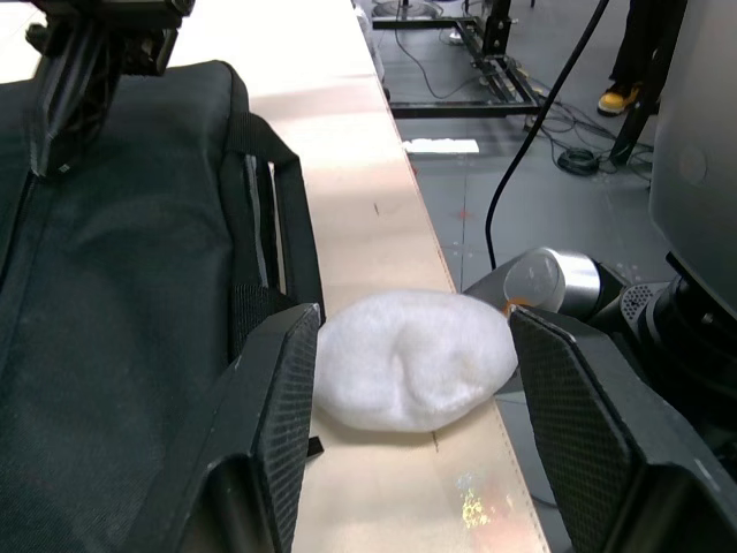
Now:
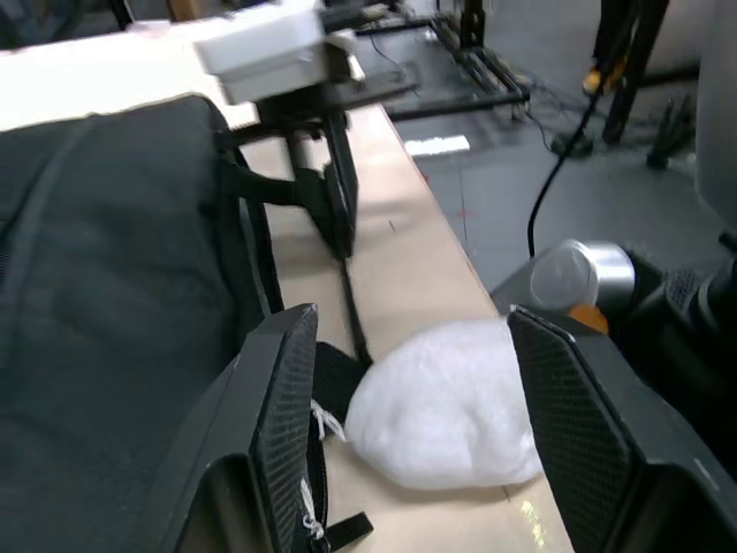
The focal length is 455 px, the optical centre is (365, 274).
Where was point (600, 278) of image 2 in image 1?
[568, 284]
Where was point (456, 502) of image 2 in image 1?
[389, 440]
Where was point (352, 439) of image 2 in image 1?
hidden
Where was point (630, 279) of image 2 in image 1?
[595, 288]
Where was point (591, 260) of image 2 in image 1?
[561, 268]
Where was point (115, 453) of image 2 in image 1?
[110, 358]
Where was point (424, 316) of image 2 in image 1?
[390, 289]
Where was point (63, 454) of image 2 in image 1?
[68, 354]
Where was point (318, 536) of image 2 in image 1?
hidden
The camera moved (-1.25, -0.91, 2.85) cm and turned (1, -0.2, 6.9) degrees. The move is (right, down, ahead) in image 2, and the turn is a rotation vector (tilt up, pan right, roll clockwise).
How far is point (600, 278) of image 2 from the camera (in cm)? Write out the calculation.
Match in image 1: (568, 284)
Lens distortion: small
Without the rotation = (568, 284) rotated by (-1, 0.2, -6.9) degrees = (570, 267)
Disparity in x = 570 − 600 = -30 px
Pixels from centre = 570 − 365 = 205 px
Depth = (focal length × move right − pixels from centre × move ahead) / disparity = (455 × (-1.25) − 205 × 2.85) / (-30) = (-568.75 − 584.25) / (-30) = -1153 / (-30) = 38.4 cm
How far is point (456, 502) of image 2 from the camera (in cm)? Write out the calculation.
Match in image 1: (389, 440)
Lens distortion: small
Without the rotation = (389, 440) rotated by (-1, 0.2, -6.9) degrees = (411, 445)
Disparity in y = 445 − 502 = -57 px
Pixels from centre = 445 − 274 = 171 px
Depth = (focal length × move down − pixels from centre × move ahead) / disparity = (455 × (-0.91) − 171 × 2.85) / (-57) = (-414.05 − 487.35) / (-57) = -901.4 / (-57) = 15.8 cm
